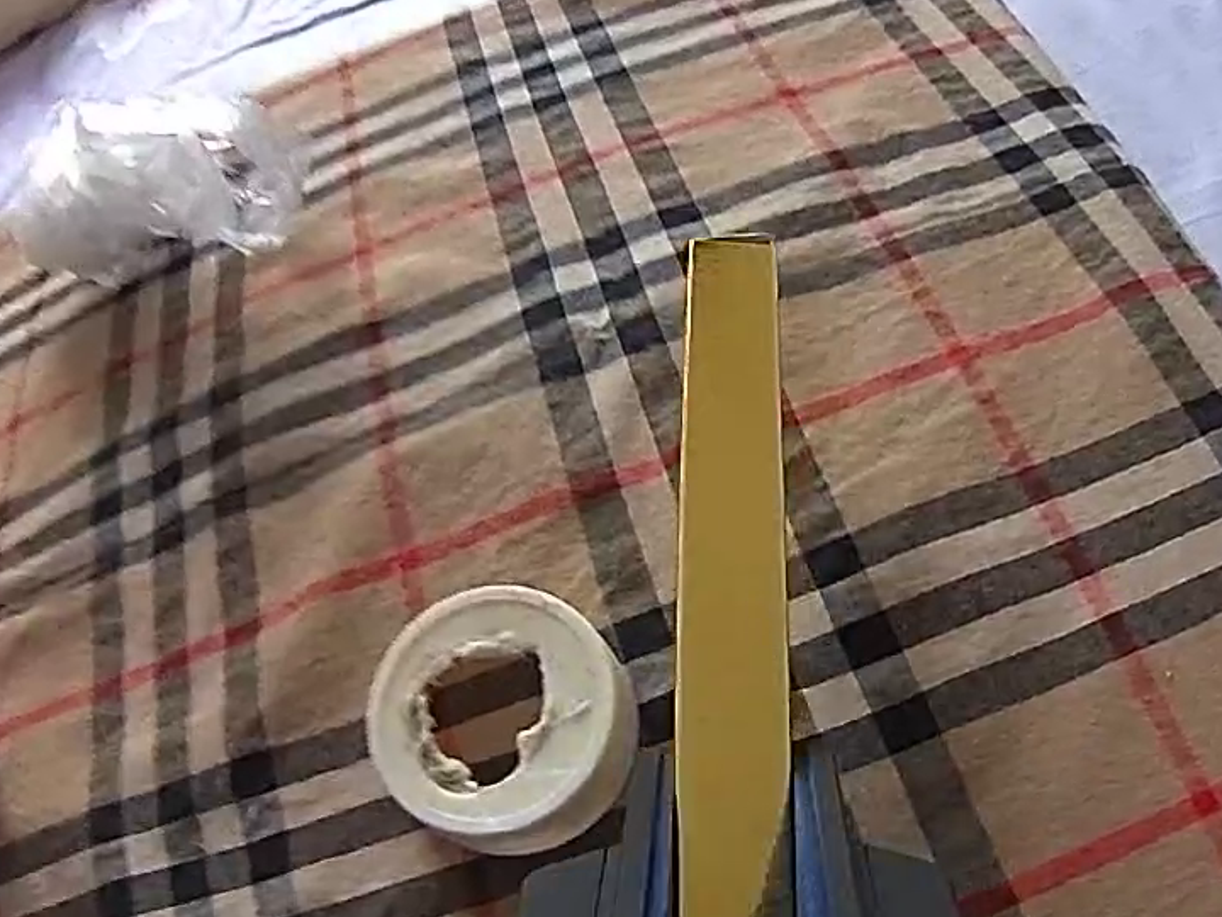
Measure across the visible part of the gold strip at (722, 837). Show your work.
Real size ≈ 1.1 cm
Opposite edges: (676, 838), (787, 837)
Size in pixels = √((787 − 676)² + (838 − 837)²) = 111 px
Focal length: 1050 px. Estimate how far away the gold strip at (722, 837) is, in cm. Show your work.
Depth = focal length × real size ÷ size in pixels = 1050 × 1.1 ÷ 111 = 10.4 cm
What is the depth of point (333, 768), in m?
0.16
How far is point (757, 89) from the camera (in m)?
0.23
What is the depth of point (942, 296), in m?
0.19
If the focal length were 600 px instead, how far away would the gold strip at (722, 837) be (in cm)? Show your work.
Depth = focal length × real size ÷ size in pixels = 600 × 1.1 ÷ 111 = 5.9 cm
